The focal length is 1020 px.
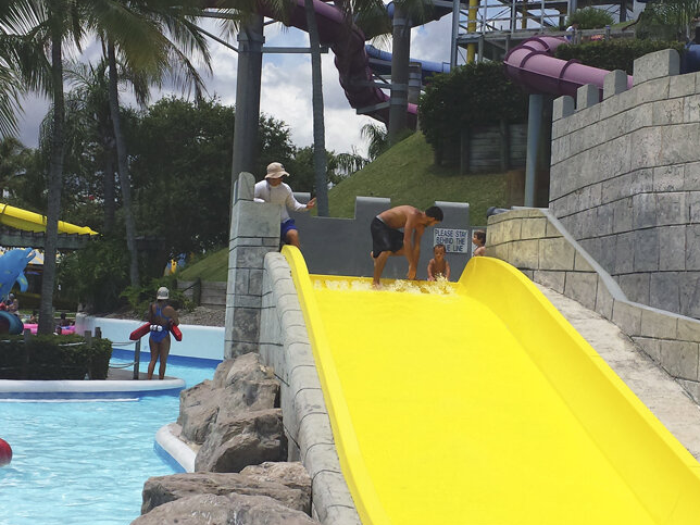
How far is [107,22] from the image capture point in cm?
1956

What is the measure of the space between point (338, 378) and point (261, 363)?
134 inches

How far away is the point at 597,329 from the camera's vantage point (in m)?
9.95

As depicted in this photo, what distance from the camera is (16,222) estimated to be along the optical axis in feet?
118

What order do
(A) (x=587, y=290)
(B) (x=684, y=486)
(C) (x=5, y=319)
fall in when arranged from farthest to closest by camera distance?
(C) (x=5, y=319), (A) (x=587, y=290), (B) (x=684, y=486)

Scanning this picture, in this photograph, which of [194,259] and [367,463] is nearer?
[367,463]

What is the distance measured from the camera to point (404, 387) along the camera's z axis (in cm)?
914

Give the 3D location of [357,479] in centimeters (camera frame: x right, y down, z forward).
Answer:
(5, 152, 715)

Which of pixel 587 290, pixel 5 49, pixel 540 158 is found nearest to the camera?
pixel 587 290

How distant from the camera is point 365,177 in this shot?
114 ft

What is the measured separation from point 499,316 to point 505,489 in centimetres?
405

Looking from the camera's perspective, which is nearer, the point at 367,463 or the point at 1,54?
the point at 367,463

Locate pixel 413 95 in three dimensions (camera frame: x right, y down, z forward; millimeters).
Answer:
(2596, -6805, 41132)

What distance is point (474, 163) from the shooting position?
31536 millimetres

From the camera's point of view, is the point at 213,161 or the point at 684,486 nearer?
the point at 684,486

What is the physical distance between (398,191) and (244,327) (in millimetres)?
19067

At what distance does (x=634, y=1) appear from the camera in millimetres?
38334

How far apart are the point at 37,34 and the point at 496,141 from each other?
1517 cm

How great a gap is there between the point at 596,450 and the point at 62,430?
364 inches

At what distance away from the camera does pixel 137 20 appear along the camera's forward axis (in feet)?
65.0

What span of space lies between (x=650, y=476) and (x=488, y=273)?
15.6 feet

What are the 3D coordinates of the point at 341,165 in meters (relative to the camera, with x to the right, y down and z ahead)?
(-0.41, -5.20, 54.71)

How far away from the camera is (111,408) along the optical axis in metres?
17.5
